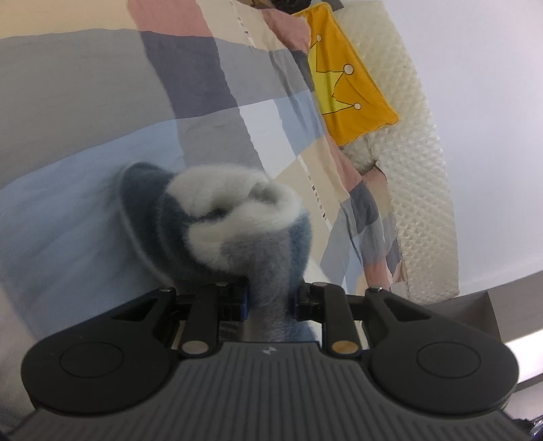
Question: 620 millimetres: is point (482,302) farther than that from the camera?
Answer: yes

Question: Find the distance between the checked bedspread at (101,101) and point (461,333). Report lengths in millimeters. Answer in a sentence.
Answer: The distance is about 346 millimetres.

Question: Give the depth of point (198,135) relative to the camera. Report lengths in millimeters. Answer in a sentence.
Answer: It's about 364 millimetres away.

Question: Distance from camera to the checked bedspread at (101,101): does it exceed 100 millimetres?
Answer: yes

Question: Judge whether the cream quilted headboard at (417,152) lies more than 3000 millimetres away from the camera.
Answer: no

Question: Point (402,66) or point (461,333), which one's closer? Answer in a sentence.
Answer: That would be point (461,333).

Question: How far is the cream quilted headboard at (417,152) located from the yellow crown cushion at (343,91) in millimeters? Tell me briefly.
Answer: About 504 millimetres.

